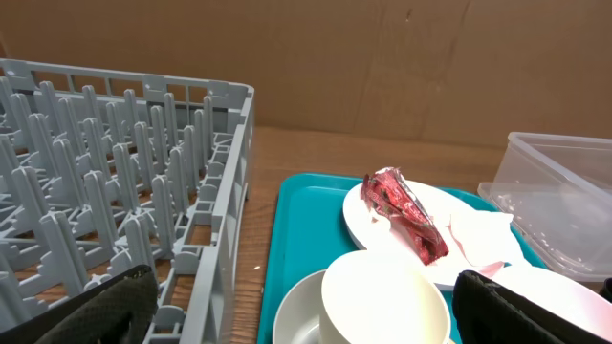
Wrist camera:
<question>By how much does the camera's distance to the surface at (473, 166) exceed its distance to the surface at (116, 29)?</question>
<answer>That's about 0.076 meters.</answer>
<question>At what distance from the camera does the surface at (338, 29) appear?</question>
<answer>Roughly 0.524 meters from the viewpoint.</answer>
<question>I want to know how far the surface at (110, 53) is from the camera.</question>
<answer>It's 0.523 meters away.</answer>
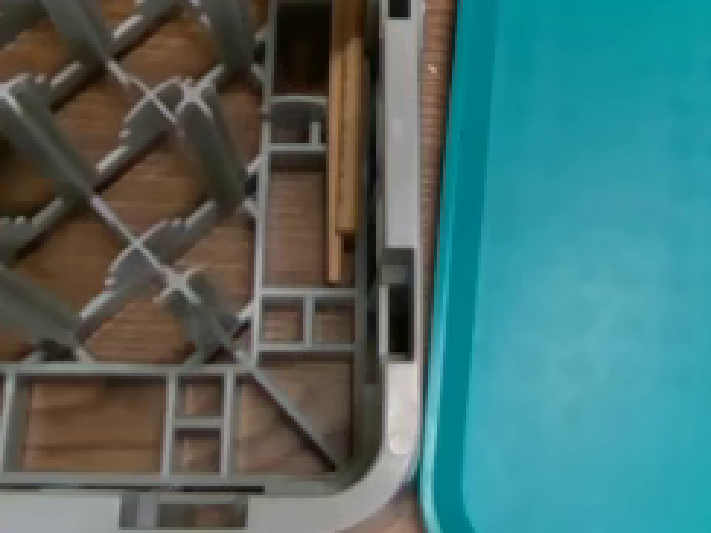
<question>At what distance from the camera does the surface at (13, 444) appear?</question>
<answer>Roughly 0.318 meters from the viewpoint.</answer>
<question>I want to know how far the surface at (24, 68) is from the camera.</question>
<answer>It's 0.361 meters away.</answer>
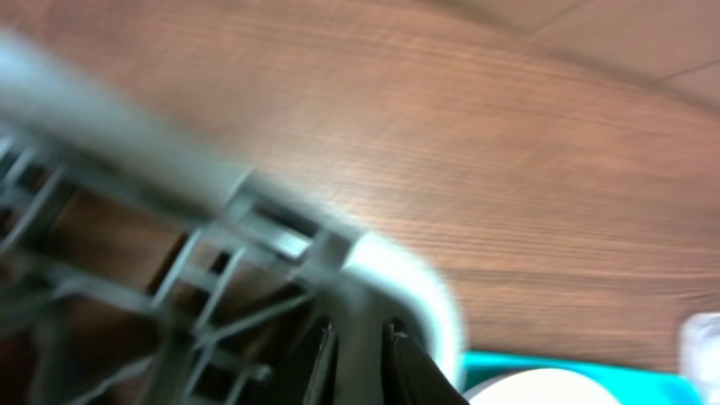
<question>At what distance from the camera does the surface at (560, 146) appear?</question>
<answer>Roughly 0.259 meters from the viewpoint.</answer>
<question>I want to know how far the surface at (663, 55) is from the camera.</question>
<answer>It's 0.262 meters away.</answer>
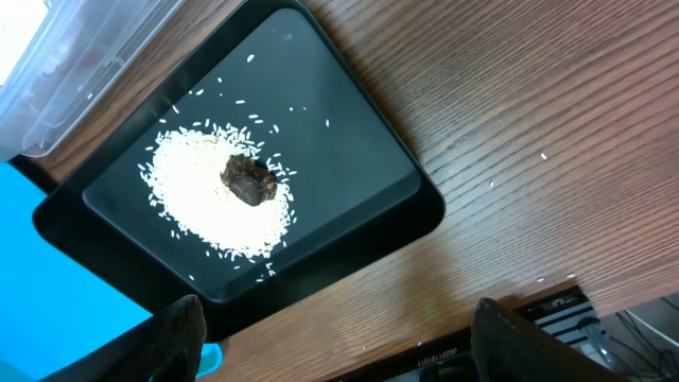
<question>At what distance from the camera does the surface at (294, 36) appear?</question>
<answer>Roughly 0.221 meters from the viewpoint.</answer>
<question>I want to know how far the surface at (508, 173) is from the camera.</question>
<answer>It's 0.266 meters away.</answer>
